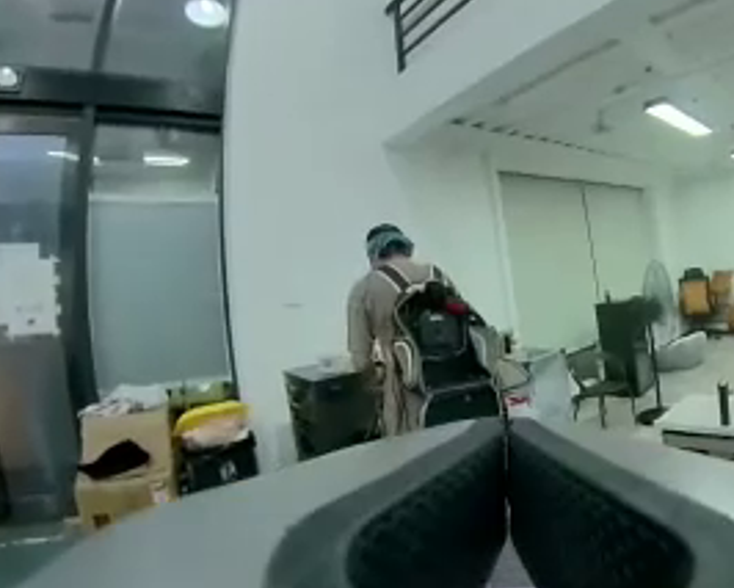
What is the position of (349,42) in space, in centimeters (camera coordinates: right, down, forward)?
(-24.2, -200.6, 307.4)

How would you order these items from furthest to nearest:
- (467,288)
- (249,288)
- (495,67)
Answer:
1. (467,288)
2. (249,288)
3. (495,67)

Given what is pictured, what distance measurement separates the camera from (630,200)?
4900 mm

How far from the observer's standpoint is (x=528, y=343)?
154.29 inches

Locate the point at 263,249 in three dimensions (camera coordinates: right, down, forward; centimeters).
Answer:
(-68.7, -28.0, 284.5)

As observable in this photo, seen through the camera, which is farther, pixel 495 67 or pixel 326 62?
pixel 326 62

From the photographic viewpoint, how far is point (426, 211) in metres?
3.36

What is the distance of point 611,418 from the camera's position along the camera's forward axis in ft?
11.38

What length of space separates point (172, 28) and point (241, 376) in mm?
2550

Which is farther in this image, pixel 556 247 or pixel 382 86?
pixel 556 247

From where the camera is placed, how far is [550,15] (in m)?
1.63

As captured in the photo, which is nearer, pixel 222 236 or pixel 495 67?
pixel 495 67

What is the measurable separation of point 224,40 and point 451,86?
75.20 inches

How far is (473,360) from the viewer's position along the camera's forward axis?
1.44 m

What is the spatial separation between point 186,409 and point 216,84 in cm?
226.5

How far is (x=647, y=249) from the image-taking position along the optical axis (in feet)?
16.51

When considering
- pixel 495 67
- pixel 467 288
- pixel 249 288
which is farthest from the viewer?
pixel 467 288

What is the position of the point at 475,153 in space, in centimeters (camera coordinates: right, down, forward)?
(96.4, -129.5, 359.7)

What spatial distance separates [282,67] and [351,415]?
2.42m

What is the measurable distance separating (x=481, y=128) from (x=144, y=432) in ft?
11.44

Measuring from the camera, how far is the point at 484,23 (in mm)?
2053

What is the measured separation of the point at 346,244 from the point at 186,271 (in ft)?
3.65

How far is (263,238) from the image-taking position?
2.85m
